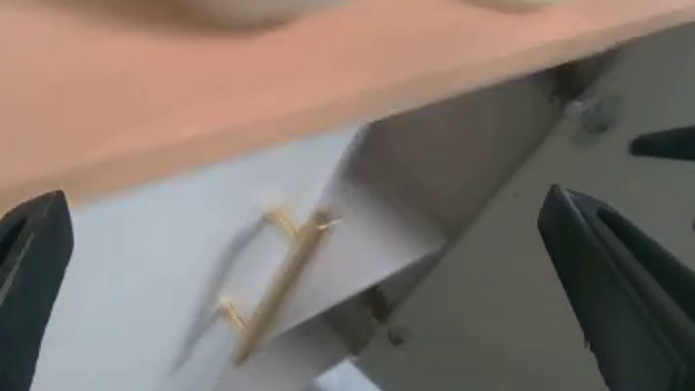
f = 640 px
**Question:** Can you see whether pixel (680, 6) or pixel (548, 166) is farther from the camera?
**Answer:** Looking at pixel (680, 6) and pixel (548, 166), the one further back is pixel (548, 166).

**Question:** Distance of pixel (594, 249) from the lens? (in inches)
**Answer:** The distance from the camera to pixel (594, 249) is 4.7 in.

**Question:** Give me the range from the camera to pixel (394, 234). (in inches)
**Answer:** The z-distance from the camera to pixel (394, 234) is 27.4 in.

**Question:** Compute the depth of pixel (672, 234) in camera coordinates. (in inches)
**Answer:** Measured from the camera, pixel (672, 234) is 24.9 in away.

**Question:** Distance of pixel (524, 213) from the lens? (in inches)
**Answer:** Measured from the camera, pixel (524, 213) is 28.6 in away.

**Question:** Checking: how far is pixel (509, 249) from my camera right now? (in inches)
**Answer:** In this image, the depth of pixel (509, 249) is roughly 29.3 in.

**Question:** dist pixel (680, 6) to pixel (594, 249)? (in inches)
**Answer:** Taking depth into account, pixel (680, 6) and pixel (594, 249) are 16.0 in apart.

